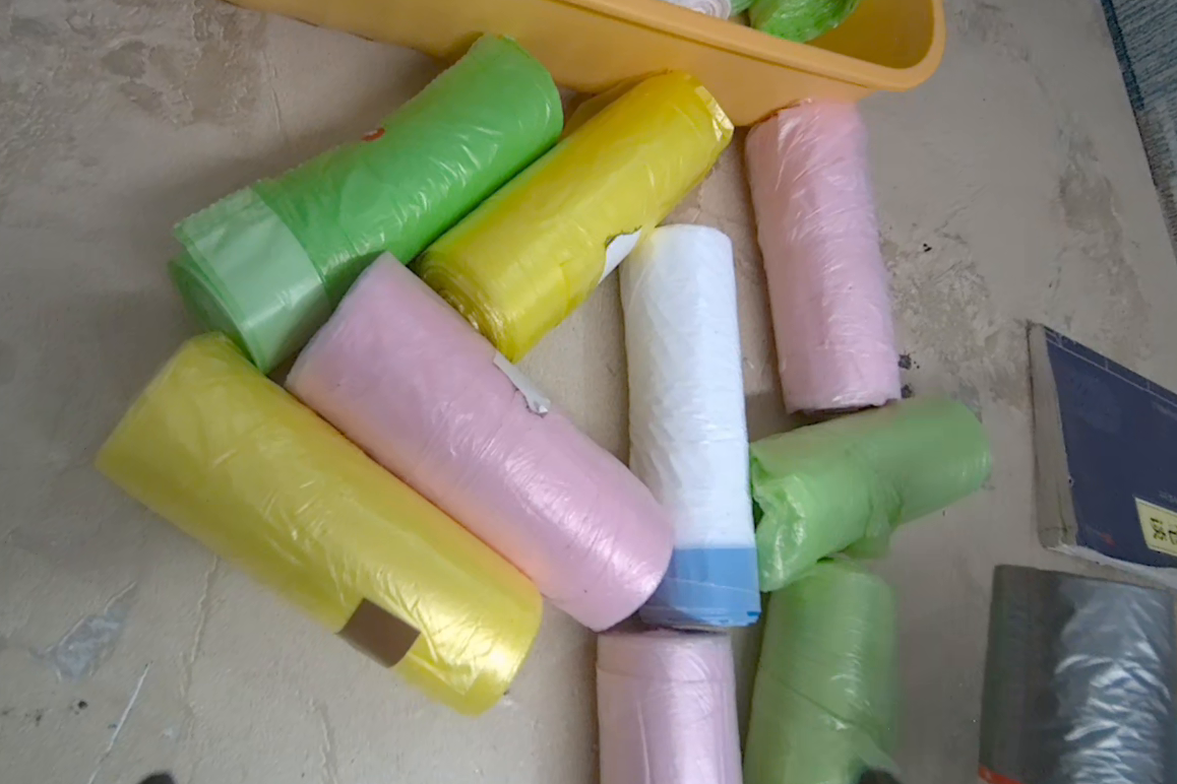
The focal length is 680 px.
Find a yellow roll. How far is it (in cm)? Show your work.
Location: (223, 454)
Edges: (145, 391), (511, 681)
Size in the image = √((511 − 145)² + (681 − 391)²) = 467 px
Physical size ≈ 12.5 cm
Depth = focal length × physical size ÷ size in the image = 680 × 12.5 ÷ 467 = 18.2 cm
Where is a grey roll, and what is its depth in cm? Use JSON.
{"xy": [1076, 708], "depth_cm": 20.0}
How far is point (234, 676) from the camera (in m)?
0.207
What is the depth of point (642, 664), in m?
0.229
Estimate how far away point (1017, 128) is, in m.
0.466
